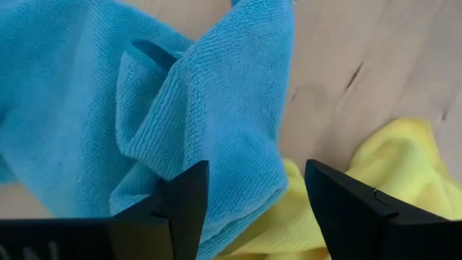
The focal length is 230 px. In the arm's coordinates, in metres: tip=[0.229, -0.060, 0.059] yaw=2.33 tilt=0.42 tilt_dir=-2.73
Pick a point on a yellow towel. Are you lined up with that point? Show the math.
Yellow towel: pixel (404, 166)
Spot straight below the gripper: (233, 161)
Offset right in the image ≈ 0.117 m
Offset up in the image ≈ -0.003 m
Image right, in the arm's axes = (cos(yaw), sin(yaw)) = (cos(2.33), sin(2.33)) = (-0.688, 0.725)
Image up, in the arm's axes = (-sin(yaw), cos(yaw)) = (-0.725, -0.688)
Move = offset right * image right + offset up * image up = 0.117 * (-0.688, 0.725) + (-0.003) * (-0.725, -0.688) = (-0.078, 0.087) m
Target = tip + move = (0.229, -0.060) + (-0.078, 0.087) = (0.151, 0.027) m
Distance to move = sqrt((-0.078)^2 + 0.087^2) = 0.117 m
Lined up (within 0.02 m)? 0.117 >= 0.02, so no
